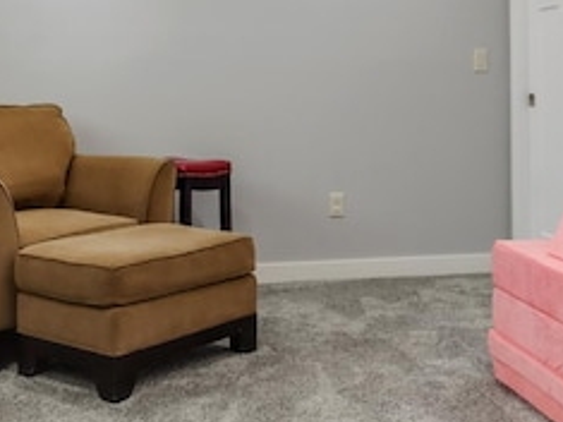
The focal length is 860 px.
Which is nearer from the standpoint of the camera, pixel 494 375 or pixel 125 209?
pixel 494 375

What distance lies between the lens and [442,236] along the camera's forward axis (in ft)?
13.9

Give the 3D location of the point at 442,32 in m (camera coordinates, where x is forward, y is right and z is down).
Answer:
(4.10, 0.78, -0.87)

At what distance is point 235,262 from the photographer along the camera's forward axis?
2.87 m

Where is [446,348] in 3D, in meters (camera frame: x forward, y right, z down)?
(2.98, 0.56, 0.46)

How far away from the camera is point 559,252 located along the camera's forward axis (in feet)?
7.80

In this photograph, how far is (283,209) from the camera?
407cm

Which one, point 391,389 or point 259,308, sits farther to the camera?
point 259,308

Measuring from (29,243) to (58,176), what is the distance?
2.29 feet

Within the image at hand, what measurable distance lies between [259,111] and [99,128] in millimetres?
736

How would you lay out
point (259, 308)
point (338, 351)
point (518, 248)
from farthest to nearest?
point (259, 308), point (338, 351), point (518, 248)

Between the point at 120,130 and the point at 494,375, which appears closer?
the point at 494,375

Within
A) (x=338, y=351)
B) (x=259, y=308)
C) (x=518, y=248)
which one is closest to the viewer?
(x=518, y=248)

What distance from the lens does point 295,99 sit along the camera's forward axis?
4.02 meters

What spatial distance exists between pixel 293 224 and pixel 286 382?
148cm

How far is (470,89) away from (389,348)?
1.67 m

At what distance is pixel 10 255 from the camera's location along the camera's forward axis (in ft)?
8.96

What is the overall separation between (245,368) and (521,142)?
2.01 m

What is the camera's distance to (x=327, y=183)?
4.08 m

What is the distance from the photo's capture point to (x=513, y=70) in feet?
13.5

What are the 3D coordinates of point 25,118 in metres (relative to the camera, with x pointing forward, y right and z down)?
(3.44, -1.03, -0.38)

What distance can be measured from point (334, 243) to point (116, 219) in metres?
1.28

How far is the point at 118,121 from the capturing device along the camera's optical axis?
3.88 m
